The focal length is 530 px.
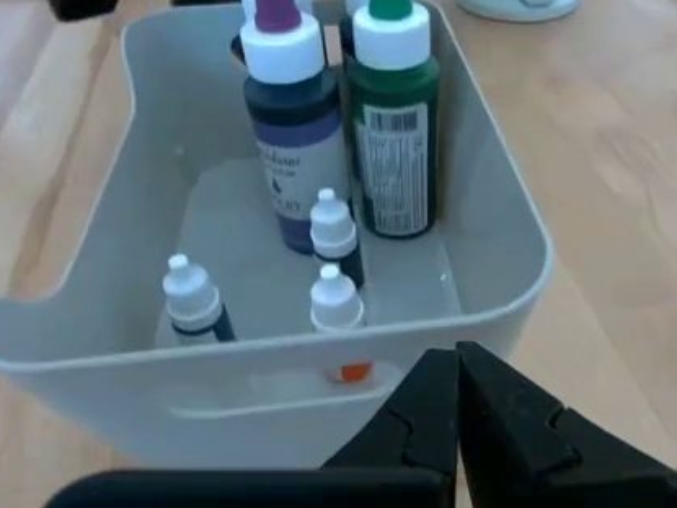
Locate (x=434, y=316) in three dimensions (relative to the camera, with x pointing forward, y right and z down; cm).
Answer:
(20.9, 3.9, 2.5)

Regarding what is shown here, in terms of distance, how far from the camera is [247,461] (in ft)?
0.542

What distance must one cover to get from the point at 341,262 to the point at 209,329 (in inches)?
2.05

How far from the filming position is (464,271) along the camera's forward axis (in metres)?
0.207

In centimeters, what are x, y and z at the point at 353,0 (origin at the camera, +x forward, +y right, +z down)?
(20.4, 0.6, -9.6)

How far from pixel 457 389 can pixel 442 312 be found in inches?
5.18

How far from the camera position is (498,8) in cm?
40.6

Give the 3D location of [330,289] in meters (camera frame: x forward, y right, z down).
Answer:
(0.167, -0.002, 0.011)

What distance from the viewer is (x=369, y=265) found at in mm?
230

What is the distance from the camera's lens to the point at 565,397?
0.184 meters

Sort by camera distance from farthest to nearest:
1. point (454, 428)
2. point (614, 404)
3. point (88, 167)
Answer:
point (88, 167) > point (614, 404) > point (454, 428)

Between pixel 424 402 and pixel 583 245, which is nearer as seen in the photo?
pixel 424 402

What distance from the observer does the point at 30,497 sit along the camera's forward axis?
0.596 ft

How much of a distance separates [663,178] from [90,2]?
1.028 ft

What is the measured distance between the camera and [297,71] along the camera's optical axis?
17.6 centimetres

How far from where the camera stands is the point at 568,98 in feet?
1.065

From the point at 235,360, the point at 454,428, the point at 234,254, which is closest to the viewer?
the point at 454,428

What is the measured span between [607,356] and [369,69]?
0.459 feet

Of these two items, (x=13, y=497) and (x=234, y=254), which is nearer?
(x=13, y=497)

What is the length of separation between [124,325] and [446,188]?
0.137 metres

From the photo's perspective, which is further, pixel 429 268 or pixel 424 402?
pixel 429 268

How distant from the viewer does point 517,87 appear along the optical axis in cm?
33.9

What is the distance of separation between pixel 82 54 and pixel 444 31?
31.2 cm
